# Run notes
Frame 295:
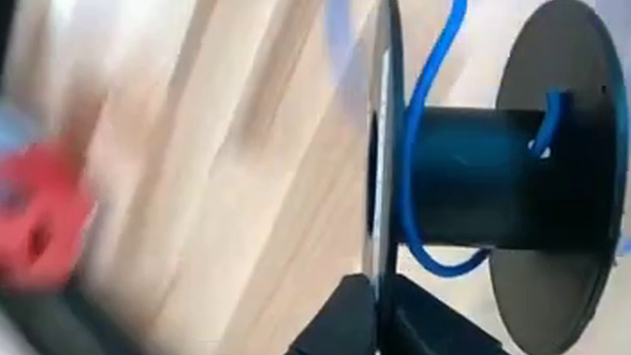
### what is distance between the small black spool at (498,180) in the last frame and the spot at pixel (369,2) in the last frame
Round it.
Looks like 13 cm.

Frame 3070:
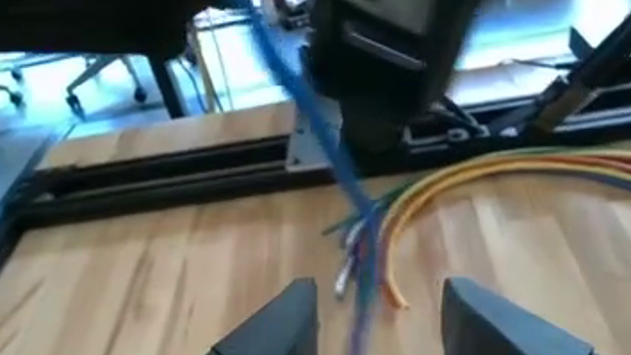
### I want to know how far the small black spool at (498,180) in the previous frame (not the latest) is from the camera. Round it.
Maybe 12 cm.

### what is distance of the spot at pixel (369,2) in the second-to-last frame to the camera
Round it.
Looks like 23 cm.

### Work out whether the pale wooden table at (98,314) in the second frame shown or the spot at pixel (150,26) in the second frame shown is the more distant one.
the pale wooden table at (98,314) in the second frame shown

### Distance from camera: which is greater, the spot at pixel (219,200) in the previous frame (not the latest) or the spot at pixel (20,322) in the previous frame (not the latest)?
It's the spot at pixel (20,322) in the previous frame (not the latest).

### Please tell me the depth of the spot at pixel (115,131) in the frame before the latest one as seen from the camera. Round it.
Its depth is about 33 cm.

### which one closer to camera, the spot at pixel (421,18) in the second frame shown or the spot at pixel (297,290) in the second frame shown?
The spot at pixel (297,290) in the second frame shown is the nearer one.

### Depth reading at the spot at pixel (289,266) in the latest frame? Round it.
About 47 cm.

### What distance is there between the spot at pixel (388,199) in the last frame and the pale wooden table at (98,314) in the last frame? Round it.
Just about 27 cm.

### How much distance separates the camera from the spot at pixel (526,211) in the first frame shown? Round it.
It's roughly 12 cm from the lens.

